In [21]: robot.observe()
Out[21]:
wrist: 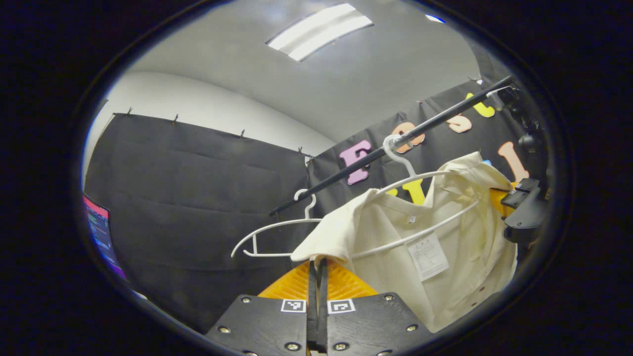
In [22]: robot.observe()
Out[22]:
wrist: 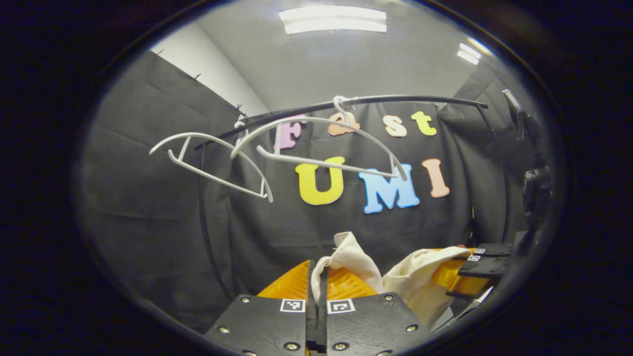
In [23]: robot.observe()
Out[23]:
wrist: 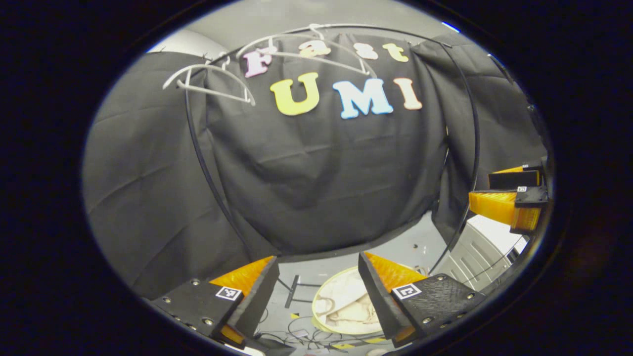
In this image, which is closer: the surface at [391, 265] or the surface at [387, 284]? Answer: the surface at [387, 284]
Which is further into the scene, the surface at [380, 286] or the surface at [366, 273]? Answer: the surface at [366, 273]
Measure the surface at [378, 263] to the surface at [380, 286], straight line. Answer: about 0.03 meters
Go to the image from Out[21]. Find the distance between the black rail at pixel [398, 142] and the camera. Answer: about 0.25 meters
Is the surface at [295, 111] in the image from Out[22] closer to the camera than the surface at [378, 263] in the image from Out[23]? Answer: no
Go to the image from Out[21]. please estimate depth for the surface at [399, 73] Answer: about 1.34 meters
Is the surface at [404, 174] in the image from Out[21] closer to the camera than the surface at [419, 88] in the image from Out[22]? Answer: yes
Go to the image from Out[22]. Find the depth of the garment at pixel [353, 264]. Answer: about 0.11 meters
